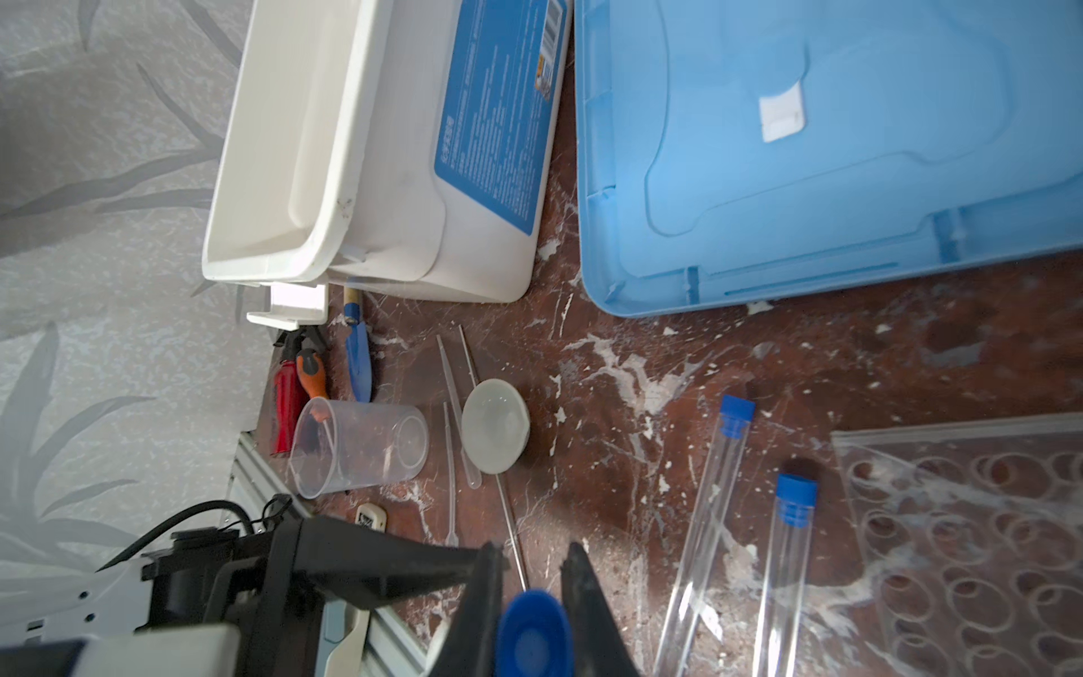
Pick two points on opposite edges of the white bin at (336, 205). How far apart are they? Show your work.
Physical size ~ 26.4 cm
Edges: (230, 126), (549, 154)
Size in the image = sqrt((549 - 230)**2 + (154 - 126)**2) = 320 px
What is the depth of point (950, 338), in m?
0.165
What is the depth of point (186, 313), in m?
0.616
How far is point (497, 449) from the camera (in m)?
0.294
